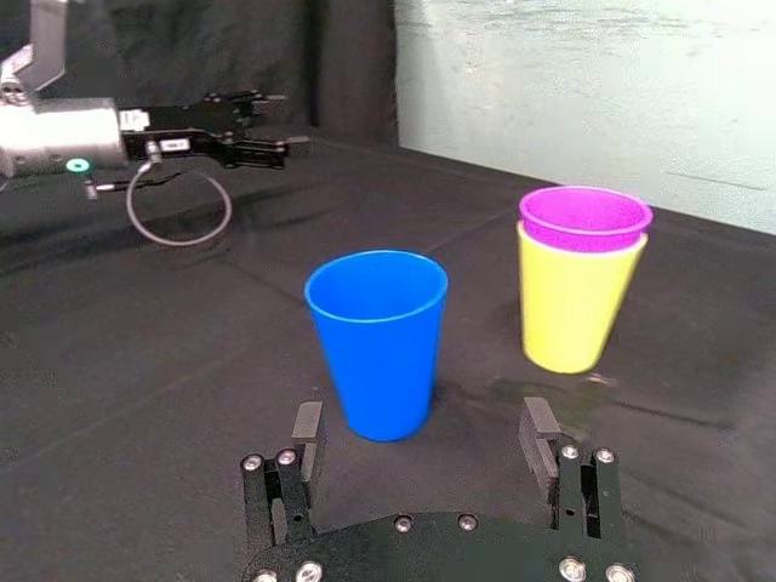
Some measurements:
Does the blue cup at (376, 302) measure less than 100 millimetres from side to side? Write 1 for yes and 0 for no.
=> 1
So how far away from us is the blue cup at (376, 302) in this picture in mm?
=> ~256 millimetres.
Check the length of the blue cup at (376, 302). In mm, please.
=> ~92 millimetres.
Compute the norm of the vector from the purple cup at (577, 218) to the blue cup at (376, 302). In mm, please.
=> ~128 millimetres.
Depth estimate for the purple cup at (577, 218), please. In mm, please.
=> ~278 millimetres.
